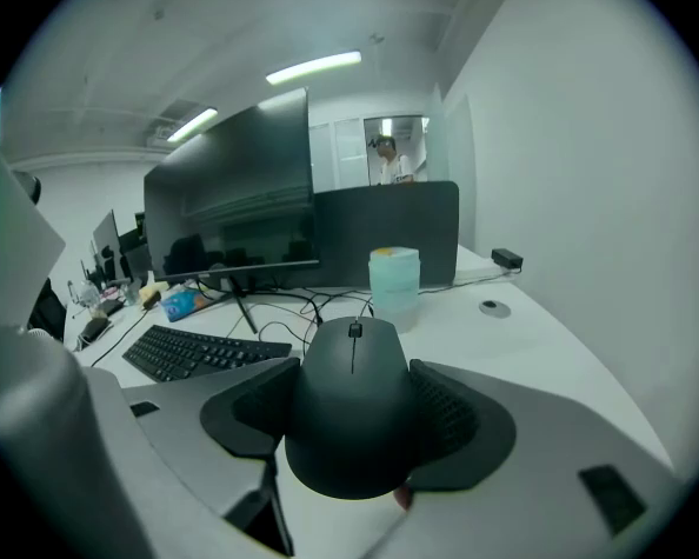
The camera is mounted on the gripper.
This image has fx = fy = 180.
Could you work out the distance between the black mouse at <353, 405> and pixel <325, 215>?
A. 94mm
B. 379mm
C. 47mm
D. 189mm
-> B
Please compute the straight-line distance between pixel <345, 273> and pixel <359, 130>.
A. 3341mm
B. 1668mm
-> A
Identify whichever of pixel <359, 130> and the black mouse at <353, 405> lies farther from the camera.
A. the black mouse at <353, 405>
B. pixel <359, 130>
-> B
